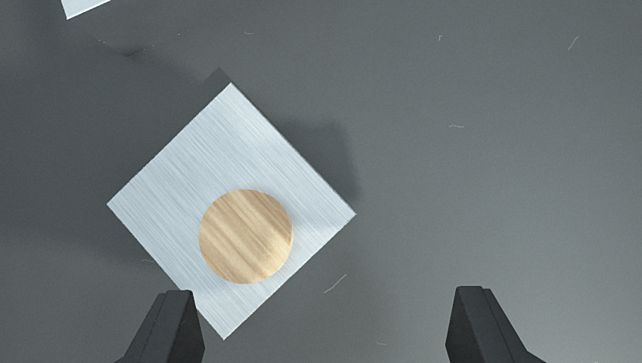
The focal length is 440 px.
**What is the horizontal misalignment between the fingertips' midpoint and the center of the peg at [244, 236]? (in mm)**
around 44 mm

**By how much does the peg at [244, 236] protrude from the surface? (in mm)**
around 7 mm

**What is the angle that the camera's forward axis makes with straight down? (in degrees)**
around 7°

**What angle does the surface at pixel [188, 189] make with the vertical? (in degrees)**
around 90°

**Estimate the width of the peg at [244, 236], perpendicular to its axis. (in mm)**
around 40 mm

